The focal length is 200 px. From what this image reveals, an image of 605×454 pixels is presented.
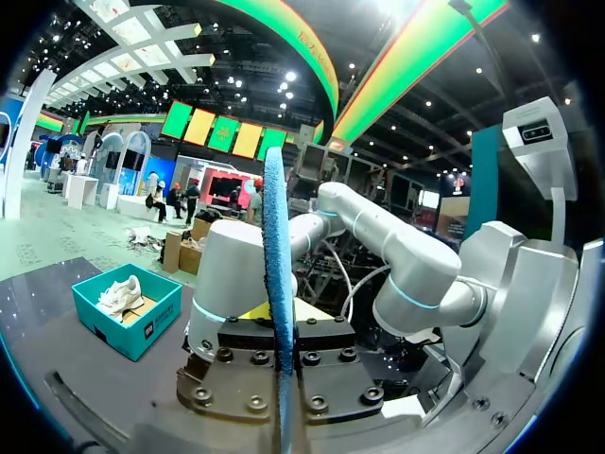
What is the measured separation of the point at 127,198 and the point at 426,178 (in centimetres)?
996.3

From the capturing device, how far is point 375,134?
6219 mm

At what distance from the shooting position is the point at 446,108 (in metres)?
3.534

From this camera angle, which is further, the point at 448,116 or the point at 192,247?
the point at 448,116

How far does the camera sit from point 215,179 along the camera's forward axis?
641.2cm

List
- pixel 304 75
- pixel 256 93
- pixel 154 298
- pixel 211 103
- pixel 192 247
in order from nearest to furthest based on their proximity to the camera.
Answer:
pixel 154 298 < pixel 192 247 < pixel 304 75 < pixel 256 93 < pixel 211 103

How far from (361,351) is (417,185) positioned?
219.6 centimetres

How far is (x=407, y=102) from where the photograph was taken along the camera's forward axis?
419.2 cm

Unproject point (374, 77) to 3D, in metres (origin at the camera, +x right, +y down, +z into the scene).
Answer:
(1.702, -3.205, 3.165)

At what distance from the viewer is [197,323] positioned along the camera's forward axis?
8.14 inches

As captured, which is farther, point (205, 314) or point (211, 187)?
point (211, 187)

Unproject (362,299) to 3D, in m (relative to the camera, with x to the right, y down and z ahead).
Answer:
(0.887, 0.967, 2.431)

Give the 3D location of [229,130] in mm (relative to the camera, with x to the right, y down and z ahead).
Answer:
(-2400, -3485, 6381)

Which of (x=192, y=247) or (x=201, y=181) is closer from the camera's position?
(x=192, y=247)

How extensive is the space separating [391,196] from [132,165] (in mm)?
6713

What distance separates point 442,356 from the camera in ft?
2.321

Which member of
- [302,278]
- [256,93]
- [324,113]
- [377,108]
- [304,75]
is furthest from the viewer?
[256,93]

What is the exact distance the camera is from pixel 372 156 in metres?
6.836

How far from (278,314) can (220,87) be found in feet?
25.497

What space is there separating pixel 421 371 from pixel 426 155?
24.955 feet

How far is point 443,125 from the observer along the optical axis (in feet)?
13.809

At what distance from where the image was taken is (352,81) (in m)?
4.232

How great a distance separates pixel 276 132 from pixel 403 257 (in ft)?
23.643
